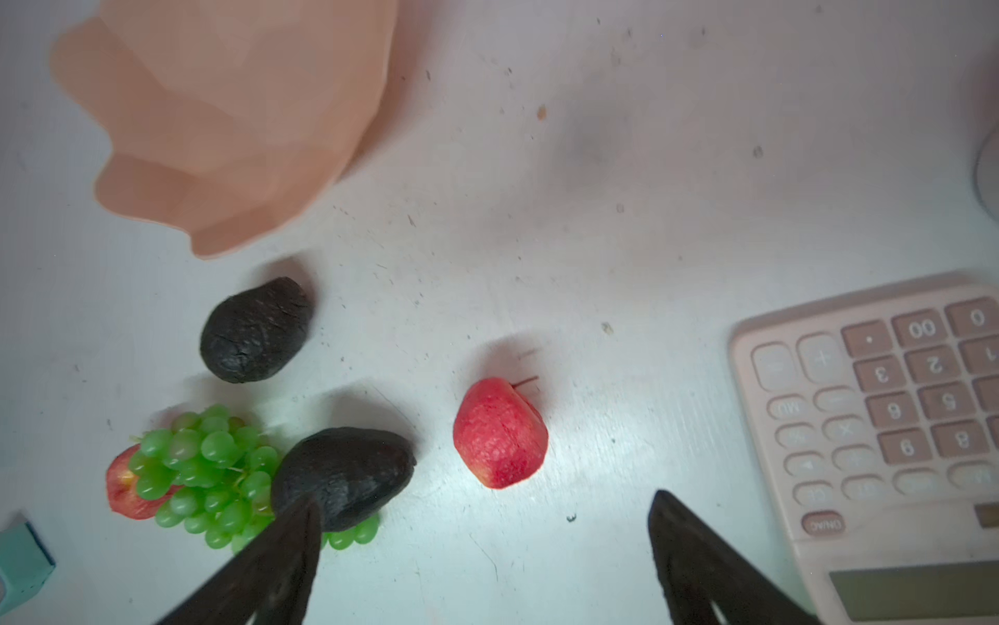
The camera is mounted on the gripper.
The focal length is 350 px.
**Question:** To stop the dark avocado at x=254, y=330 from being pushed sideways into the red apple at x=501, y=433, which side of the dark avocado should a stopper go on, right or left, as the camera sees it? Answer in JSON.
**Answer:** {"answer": "right"}

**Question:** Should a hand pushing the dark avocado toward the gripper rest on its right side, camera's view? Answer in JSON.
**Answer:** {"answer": "no"}

